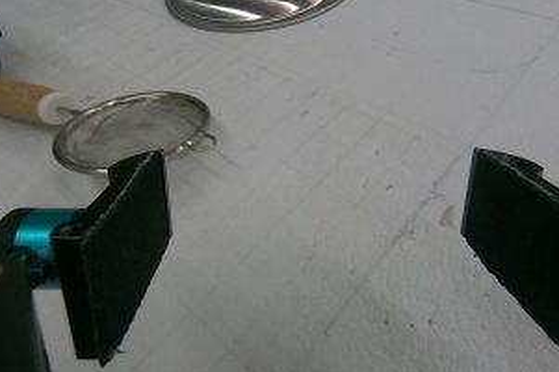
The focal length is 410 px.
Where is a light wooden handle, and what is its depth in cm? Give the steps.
Location: (19, 99)
Opposite edges: (2, 114), (9, 79)
Apparent span = sqrt((9 - 2)**2 + (114 - 79)**2) = 36 px
Actual span ~ 1.9 cm
Depth = focal length * actual span / apparent span = 410 * 1.9 / 36 = 21.6 cm
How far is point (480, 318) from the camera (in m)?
0.12
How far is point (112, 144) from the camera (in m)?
0.20
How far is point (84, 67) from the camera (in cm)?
25.6
